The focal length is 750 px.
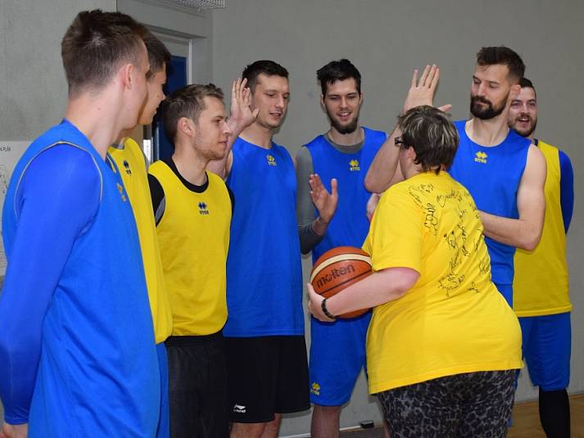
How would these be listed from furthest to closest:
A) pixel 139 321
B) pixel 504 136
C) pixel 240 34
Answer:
1. pixel 240 34
2. pixel 504 136
3. pixel 139 321

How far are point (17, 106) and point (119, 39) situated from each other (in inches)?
44.9

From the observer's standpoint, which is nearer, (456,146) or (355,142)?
(456,146)

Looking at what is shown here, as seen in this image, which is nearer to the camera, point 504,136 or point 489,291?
point 489,291

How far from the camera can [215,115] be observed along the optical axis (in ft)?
9.38

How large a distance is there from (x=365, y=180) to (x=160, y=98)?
59.3 inches

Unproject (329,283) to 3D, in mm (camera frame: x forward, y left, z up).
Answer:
(2679, -135, -231)

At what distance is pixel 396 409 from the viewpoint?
2339mm

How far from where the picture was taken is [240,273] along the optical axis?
320cm

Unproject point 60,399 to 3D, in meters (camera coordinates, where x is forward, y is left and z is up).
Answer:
(1.56, 0.48, -0.37)

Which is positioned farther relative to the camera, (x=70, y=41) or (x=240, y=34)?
(x=240, y=34)

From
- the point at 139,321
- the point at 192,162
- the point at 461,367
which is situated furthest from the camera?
the point at 192,162

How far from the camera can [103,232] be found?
156cm

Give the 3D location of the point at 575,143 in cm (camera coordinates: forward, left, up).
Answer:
(571, -217, 58)

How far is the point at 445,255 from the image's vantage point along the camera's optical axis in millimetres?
2291

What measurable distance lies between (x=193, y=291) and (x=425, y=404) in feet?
2.83

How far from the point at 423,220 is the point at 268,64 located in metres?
1.51

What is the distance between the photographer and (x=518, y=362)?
2400 mm

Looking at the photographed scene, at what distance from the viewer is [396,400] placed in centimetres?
234

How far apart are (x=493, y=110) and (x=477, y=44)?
2.14 metres

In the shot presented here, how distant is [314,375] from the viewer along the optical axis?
11.7 ft

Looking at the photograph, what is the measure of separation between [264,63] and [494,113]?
1.07 meters

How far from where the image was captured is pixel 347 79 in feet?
12.1
